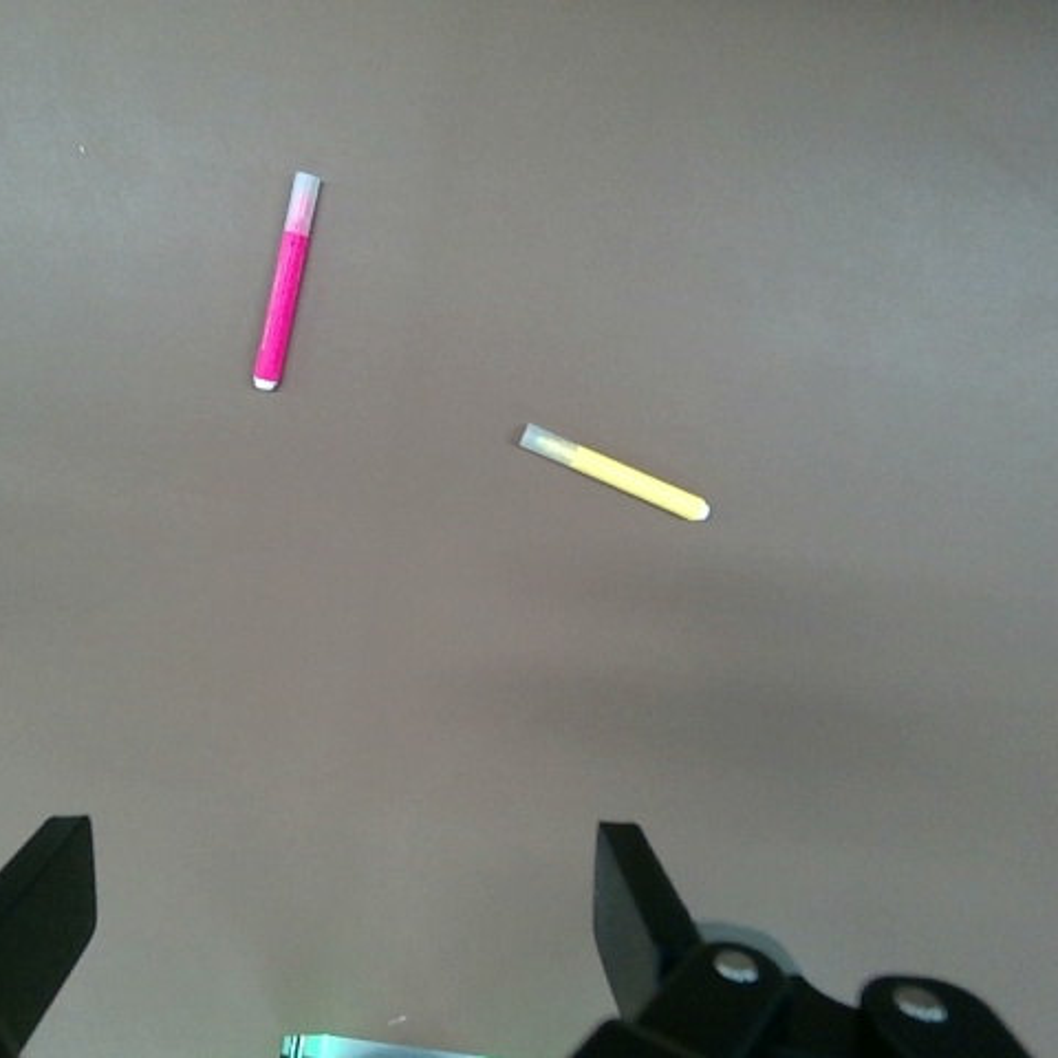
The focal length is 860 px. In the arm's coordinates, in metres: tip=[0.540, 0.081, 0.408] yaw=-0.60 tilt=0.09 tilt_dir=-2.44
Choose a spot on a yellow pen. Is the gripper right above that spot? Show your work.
Yellow pen: pixel (541, 441)
Spot straight below the gripper: (402, 498)
Gap right in the image ≈ 0.090 m
Gap up in the image ≈ 0.036 m
Image right, in the arm's axes = (cos(yaw), sin(yaw)) = (cos(-0.60), sin(-0.60)) = (0.825, -0.565)
Image up, in the arm's axes = (-sin(yaw), cos(yaw)) = (0.565, 0.825)
Move = gap right × image right + gap up × image up = 0.090 × (0.825, -0.565) + 0.036 × (0.565, 0.825) = (0.095, -0.021) m
Target = tip + move = (0.540, 0.081) + (0.095, -0.021) = (0.635, 0.060) m
Length of the move = √(0.095² + (-0.021)²) = 0.097 m
Lined up (within 0.02 m)? 0.097 ≥ 0.02, so no
